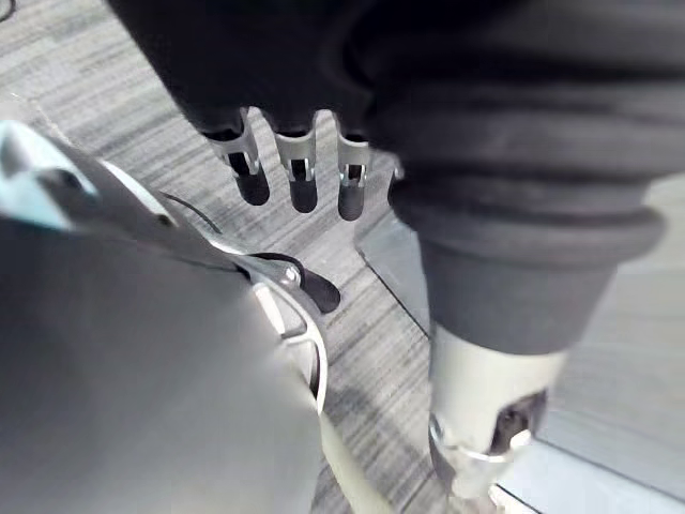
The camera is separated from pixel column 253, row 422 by 4.1 inches.
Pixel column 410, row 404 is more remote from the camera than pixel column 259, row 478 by 20.1 inches.
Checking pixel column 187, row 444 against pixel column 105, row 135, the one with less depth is pixel column 187, row 444.
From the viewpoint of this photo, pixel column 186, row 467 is 3.8 inches away.
